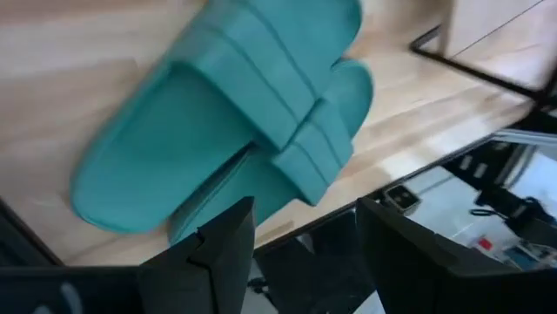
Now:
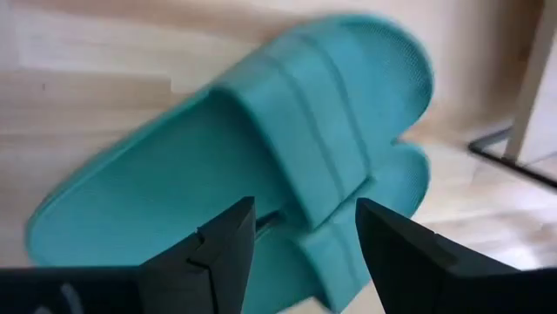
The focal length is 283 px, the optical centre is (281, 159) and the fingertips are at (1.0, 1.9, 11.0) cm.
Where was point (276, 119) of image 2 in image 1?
[229, 78]
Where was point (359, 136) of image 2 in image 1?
[300, 71]
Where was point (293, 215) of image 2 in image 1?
[262, 143]
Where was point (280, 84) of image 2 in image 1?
[224, 46]
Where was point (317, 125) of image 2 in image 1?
[261, 72]
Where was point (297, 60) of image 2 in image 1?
[233, 22]
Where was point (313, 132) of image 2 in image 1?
[261, 77]
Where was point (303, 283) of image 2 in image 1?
[284, 190]
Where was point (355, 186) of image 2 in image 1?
[307, 111]
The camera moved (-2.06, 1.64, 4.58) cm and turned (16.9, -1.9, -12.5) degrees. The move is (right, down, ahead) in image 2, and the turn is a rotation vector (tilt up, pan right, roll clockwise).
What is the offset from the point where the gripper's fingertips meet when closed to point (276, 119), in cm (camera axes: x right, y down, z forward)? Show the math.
In image 1: (229, 78)
Lens distortion: small
Without the rotation = (229, 78) rotated by (-16.9, 1.9, 12.5) degrees = (250, 155)
Parallax in y = 155 - 119 = 36 px
Pixels from centre = 155 - 159 = -4 px
Depth = (focal length * move down - pixels from centre * move ahead) / parallax = (283 * 1.64 - (-4) * 4.58) / 36 = (464.12 - (-18.32)) / 36 = 482.44 / 36 = 13.4 cm
Right of the camera = (x - centre x) * depth / focal length = (276 - 281) * 13.4 / 283 = -0.2 cm
Down from the camera = (y - centre y) * depth / focal length = (119 - 159) * 13.4 / 283 = -1.9 cm
From the fingertips = (right, down, depth) - fingertips = (-0.2, -1.9, 13.4) - (1.0, 1.9, 11.0) = (-1.2, -3.8, 2.4) cm
Would the fingertips close on that exact spot? no
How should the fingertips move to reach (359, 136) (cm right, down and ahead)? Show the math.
In image 1: (300, 71)
Lens distortion: small
Without the rotation = (300, 71) rotated by (-16.9, 1.9, 12.5) degrees = (317, 163)
Parallax in x = 317 - 359 = -42 px
Pixels from centre = 317 - 281 = 36 px
Depth = (focal length * move right - pixels from centre * move ahead) / parallax = (283 * (-2.06) - 36 * 4.58) / (-42) = (-582.98 - 164.88) / (-42) = -747.86 / (-42) = 17.8 cm
Right of the camera = (x - centre x) * depth / focal length = (359 - 281) * 17.8 / 283 = 4.9 cm
Down from the camera = (y - centre y) * depth / focal length = (136 - 159) * 17.8 / 283 = -1.4 cm
From the fingertips = (right, down, depth) - fingertips = (4.9, -1.4, 17.8) - (1.0, 1.9, 11.0) = (3.9, -3.3, 6.8) cm
Would the fingertips close on that exact spot? no
